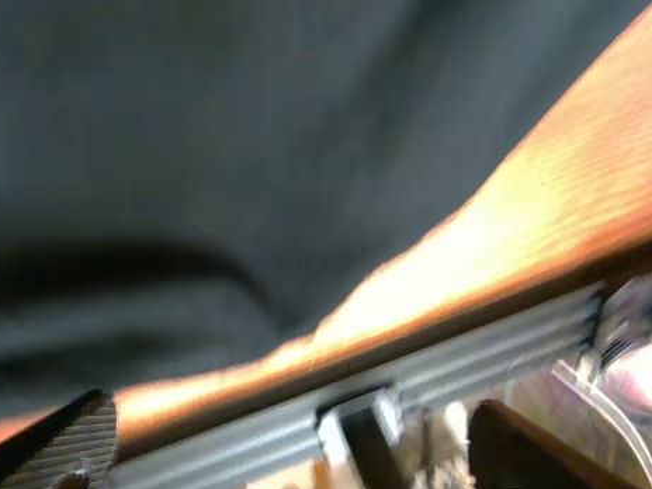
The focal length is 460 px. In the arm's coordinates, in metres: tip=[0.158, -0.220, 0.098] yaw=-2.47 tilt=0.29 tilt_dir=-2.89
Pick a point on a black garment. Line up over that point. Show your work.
Black garment: at (145, 169)
Where the gripper would land: (221, 193)
Offset right in the image ≈ -0.028 m
Offset up in the image ≈ 0.013 m
Image right, in the arm's axes = (cos(yaw), sin(yaw)) = (cos(-2.47), sin(-2.47)) = (-0.783, -0.622)
Image up, in the arm's axes = (-sin(yaw), cos(yaw)) = (0.622, -0.783)
Move = offset right * image right + offset up * image up = -0.028 * (-0.783, -0.622) + 0.013 * (0.622, -0.783) = (0.030, 0.007) m
Target = tip + move = (0.158, -0.220) + (0.030, 0.007) = (0.188, -0.213) m
Length of the move = sqrt(0.030^2 + 0.007^2) = 0.031 m
Lined up before the move (within 0.02 m)? 0.031 >= 0.02, so no
